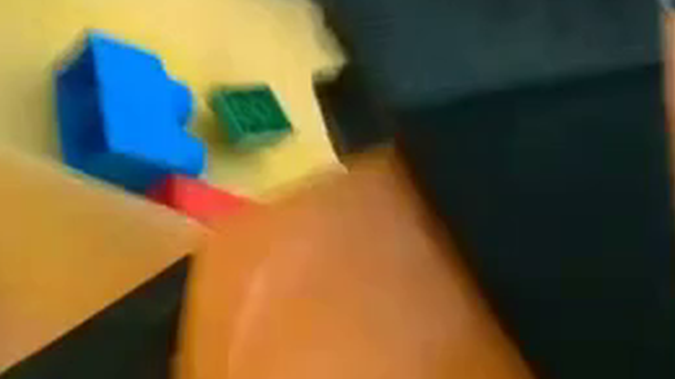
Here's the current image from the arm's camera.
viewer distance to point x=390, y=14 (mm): 81
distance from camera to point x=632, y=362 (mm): 75
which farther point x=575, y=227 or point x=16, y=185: point x=16, y=185
